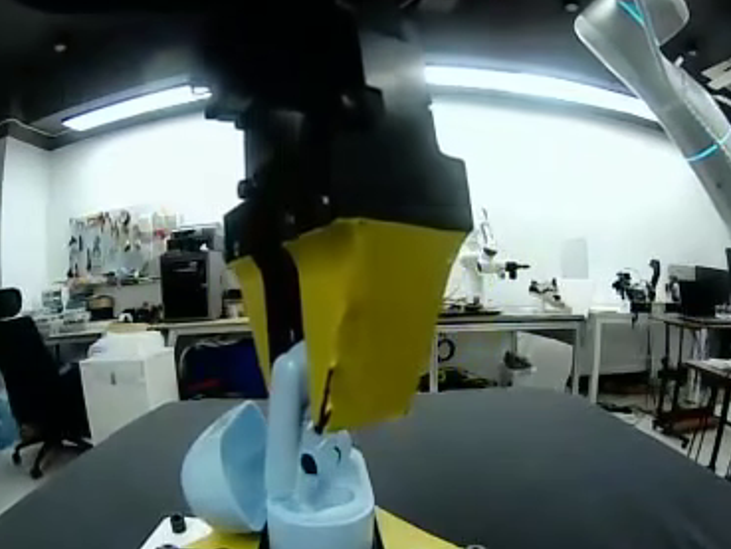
the spot at pixel (139,64) / the spot at pixel (476,135) distance (feet): 8.9
camera range to the spot at pixel (20,211) (feet): 8.9
line length the spot at pixel (609,94) to the spot at pixel (508,143) (feet): 3.5
range to the spot at pixel (577,326) (feet): 7.4
the spot at pixel (476,135) distance from lens (feet): 10.3
